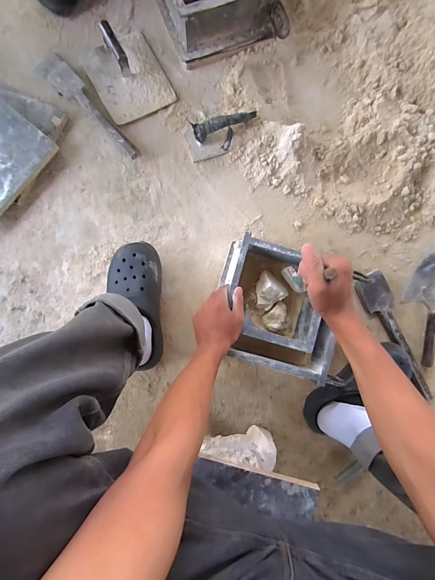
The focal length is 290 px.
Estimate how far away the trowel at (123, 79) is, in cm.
68.5
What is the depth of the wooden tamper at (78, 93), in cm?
67.4
